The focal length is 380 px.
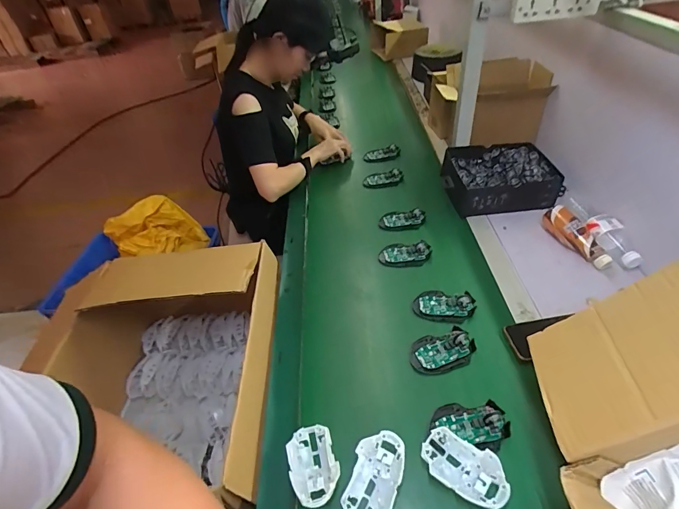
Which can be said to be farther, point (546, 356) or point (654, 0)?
point (654, 0)

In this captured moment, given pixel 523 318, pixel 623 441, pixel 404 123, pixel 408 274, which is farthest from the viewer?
pixel 404 123

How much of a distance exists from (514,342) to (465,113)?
58.3 centimetres

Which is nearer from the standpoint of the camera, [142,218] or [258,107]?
[258,107]

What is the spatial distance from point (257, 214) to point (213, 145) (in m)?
0.274

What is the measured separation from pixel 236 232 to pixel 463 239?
34.76 inches

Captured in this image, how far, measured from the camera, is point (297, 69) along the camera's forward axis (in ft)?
3.488

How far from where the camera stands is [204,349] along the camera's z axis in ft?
3.083

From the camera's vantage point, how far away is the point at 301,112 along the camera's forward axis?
1316 millimetres

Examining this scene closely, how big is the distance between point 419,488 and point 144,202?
144.0 centimetres

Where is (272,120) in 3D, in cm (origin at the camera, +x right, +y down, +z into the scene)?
(-20.7, -41.1, 116.4)

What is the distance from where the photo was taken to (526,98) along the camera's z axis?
3.616 feet

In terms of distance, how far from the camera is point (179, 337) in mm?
971

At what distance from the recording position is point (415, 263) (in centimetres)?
84.2

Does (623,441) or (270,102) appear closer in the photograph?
(623,441)

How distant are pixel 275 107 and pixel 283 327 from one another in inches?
28.00

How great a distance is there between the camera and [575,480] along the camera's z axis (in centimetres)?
41.0

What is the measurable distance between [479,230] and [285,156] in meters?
0.659

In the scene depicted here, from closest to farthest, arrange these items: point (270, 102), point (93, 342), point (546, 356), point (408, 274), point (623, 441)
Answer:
point (623, 441) < point (546, 356) < point (408, 274) < point (93, 342) < point (270, 102)

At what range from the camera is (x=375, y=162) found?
3.899ft

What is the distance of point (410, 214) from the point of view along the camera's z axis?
94.8 centimetres

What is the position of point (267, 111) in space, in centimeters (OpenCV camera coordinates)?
(-21.6, -42.8, 113.0)

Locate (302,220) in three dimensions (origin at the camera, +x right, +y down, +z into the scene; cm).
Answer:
(-9.8, -9.0, 99.2)
